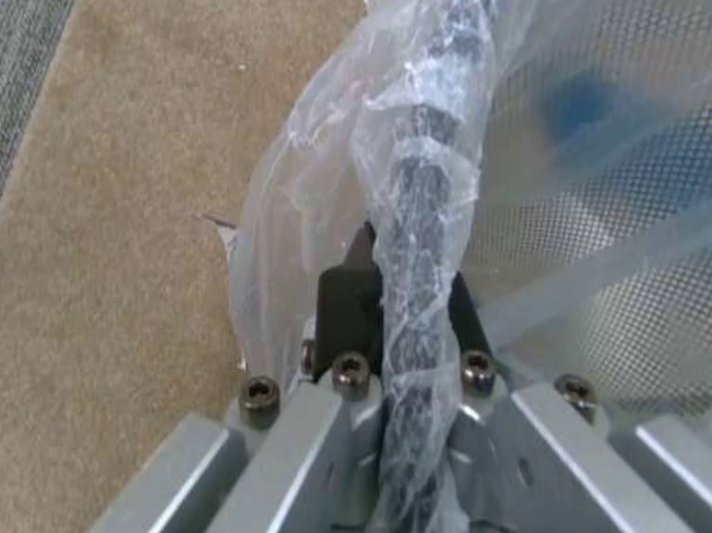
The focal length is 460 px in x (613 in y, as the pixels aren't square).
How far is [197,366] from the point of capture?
40.4 cm

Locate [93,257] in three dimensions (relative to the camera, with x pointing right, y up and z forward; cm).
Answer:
(-23.5, 0.6, 39.6)

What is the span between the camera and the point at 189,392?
39.8 centimetres

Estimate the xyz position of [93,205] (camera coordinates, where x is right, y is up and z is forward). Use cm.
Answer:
(-24.0, 4.2, 40.4)

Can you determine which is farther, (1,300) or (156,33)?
(156,33)

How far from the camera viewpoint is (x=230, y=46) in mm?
471

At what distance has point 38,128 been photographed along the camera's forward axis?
1.329 feet

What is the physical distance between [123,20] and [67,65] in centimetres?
6.4

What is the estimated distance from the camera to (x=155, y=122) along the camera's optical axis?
435 mm

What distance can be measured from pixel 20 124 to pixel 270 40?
0.814ft

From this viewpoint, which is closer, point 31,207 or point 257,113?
point 31,207

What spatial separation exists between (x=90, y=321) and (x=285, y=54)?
0.913 ft

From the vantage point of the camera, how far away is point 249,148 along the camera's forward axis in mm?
456

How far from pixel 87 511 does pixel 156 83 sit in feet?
0.982

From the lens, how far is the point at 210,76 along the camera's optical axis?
0.459 meters

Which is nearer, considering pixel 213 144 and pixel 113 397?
pixel 113 397

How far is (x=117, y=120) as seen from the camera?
1.396 ft

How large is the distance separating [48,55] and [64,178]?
102 millimetres

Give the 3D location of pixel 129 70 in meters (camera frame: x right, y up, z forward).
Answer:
(-0.224, 0.145, 0.438)

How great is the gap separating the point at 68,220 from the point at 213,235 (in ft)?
0.416

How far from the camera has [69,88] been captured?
0.420 m
